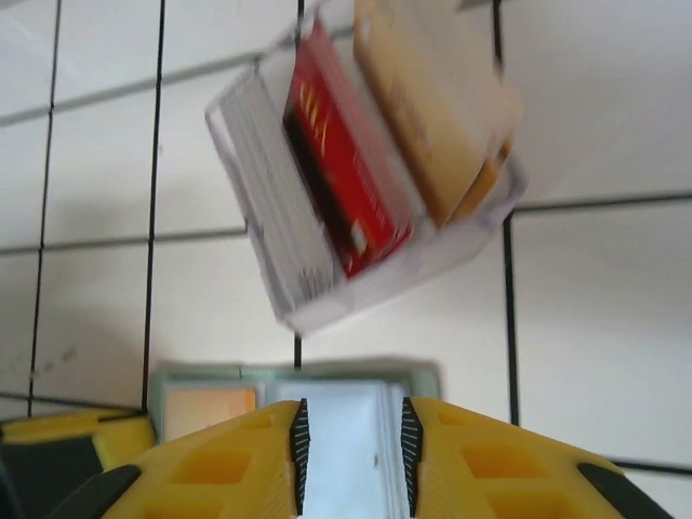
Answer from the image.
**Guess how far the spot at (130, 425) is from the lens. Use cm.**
~22.8 centimetres

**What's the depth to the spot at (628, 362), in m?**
~0.161 metres

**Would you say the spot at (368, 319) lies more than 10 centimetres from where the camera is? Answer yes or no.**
yes

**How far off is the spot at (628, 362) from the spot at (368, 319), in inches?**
~4.2 inches

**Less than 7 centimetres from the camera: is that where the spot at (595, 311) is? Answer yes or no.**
no

